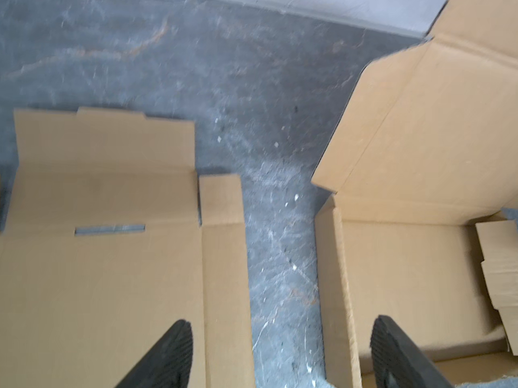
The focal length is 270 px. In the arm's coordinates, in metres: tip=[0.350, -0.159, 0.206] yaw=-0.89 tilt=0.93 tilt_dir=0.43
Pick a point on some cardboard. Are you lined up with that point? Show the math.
Cardboard: at (486, 120)
Where the gripper would land if lowered vertically: (217, 322)
Gap right in the picture ≈ 0.215 m
Gap up in the picture ≈ 0.159 m
Picture right, in the arm's axes = (cos(yaw), sin(yaw)) = (cos(-0.89), sin(-0.89)) = (0.629, -0.777)
Picture up, in the arm's axes = (-sin(yaw), cos(yaw)) = (0.777, 0.629)
Move = gap right × picture right + gap up × picture up = 0.215 × (0.629, -0.777) + 0.159 × (0.777, 0.629) = (0.259, -0.067) m
New position = tip + move = (0.350, -0.159) + (0.259, -0.067) = (0.609, -0.226) m
Length of the move = √(0.259² + (-0.067)²) = 0.268 m
Lined up (within 0.02 m)? 0.268 ≥ 0.02, so no
